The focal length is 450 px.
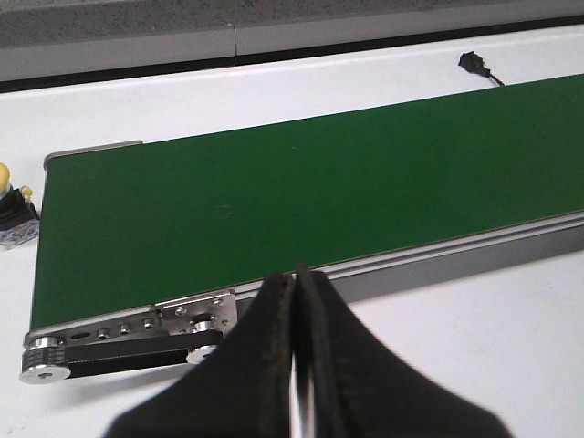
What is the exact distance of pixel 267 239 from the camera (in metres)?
0.327

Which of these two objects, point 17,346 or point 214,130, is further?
point 214,130

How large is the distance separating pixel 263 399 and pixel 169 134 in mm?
457

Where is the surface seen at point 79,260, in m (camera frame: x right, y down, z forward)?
(-0.148, 0.043, 0.313)

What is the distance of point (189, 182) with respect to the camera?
359mm

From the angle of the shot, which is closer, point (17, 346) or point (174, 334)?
point (174, 334)

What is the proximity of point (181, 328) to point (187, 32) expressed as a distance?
354 mm

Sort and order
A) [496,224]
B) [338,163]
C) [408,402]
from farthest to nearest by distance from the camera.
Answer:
[338,163] → [496,224] → [408,402]

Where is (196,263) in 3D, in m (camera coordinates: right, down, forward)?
(-0.067, 0.045, 0.314)

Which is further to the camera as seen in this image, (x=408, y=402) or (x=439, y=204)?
(x=439, y=204)

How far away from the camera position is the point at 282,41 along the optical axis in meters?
0.566

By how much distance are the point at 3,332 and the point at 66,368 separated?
11.5 cm

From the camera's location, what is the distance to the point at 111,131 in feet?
1.609

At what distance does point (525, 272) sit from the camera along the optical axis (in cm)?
39.3

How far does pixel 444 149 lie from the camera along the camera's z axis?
0.386 meters

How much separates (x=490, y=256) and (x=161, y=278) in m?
0.266

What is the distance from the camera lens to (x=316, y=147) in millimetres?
385

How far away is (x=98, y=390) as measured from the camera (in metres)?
0.325

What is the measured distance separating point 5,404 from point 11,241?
0.459 feet

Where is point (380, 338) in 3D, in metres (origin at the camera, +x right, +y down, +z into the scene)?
(0.070, 0.110, 0.355)

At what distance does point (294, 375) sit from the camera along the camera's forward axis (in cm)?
12.3

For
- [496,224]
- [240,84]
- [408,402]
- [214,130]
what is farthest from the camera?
[240,84]

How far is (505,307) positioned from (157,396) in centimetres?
37.0
